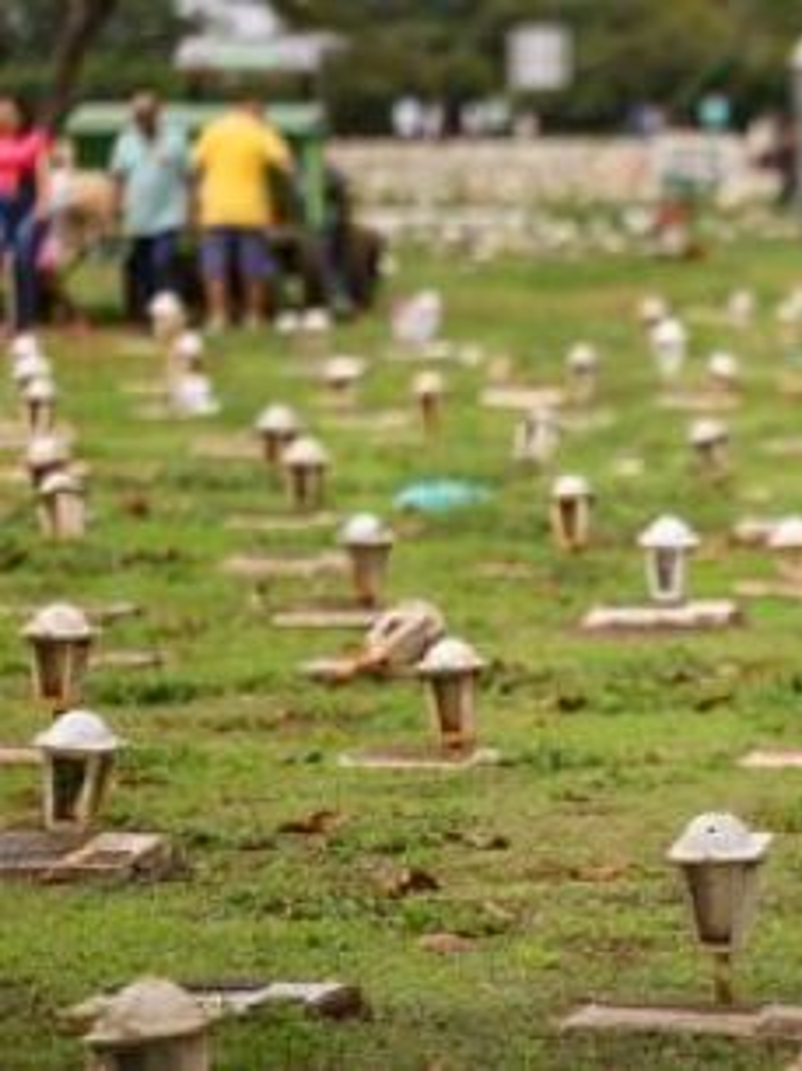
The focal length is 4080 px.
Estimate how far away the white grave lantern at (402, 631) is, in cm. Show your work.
Endpoints: (368, 667), (433, 603)
Physical size ≈ 27.4 cm
Size in pixels = √((433 - 368)² + (667 - 603)²) = 91 px
Distance from the camera = focal length × physical size / size in pixels = 4080 × 27.4 / 91 = 1228.5 cm
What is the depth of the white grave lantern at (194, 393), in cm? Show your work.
Endpoints: (169, 400), (218, 400)
Physical size ≈ 24.6 cm
Size in pixels = 218 - 169 = 49 px
Distance from the camera = focal length × physical size / size in pixels = 4080 × 24.6 / 49 = 2048.3 cm
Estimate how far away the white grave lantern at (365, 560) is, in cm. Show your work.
Endpoints: (374, 513), (355, 604)
Physical size ≈ 30.8 cm
Size in pixels = √((374 - 355)² + (604 - 513)²) = 93 px
Distance from the camera = focal length × physical size / size in pixels = 4080 × 30.8 / 93 = 1351.2 cm
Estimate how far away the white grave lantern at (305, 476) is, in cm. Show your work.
Endpoints: (305, 434), (305, 509)
Physical size ≈ 30.2 cm
Size in pixels = 509 - 434 = 75 px
Distance from the camera = focal length × physical size / size in pixels = 4080 × 30.2 / 75 = 1642.9 cm
